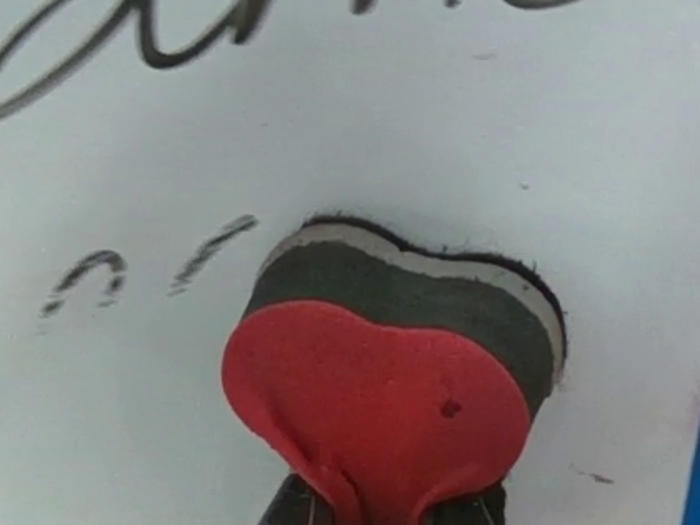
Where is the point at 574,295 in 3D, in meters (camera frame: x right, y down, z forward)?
(0.030, 0.005, 0.143)

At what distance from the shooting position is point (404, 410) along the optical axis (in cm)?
12.2

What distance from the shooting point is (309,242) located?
12.9cm

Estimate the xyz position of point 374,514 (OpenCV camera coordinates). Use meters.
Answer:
(0.003, 0.031, 0.128)

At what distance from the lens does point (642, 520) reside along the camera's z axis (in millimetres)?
165

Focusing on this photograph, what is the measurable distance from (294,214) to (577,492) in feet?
0.213

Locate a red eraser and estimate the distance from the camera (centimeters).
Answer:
(380,394), 12.2 centimeters

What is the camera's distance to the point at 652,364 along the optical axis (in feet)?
0.494

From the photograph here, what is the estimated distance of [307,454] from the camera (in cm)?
12.7

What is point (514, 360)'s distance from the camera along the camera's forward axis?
12.1 cm

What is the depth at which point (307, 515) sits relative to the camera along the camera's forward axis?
0.121 meters

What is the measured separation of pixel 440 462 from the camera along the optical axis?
4.87 inches
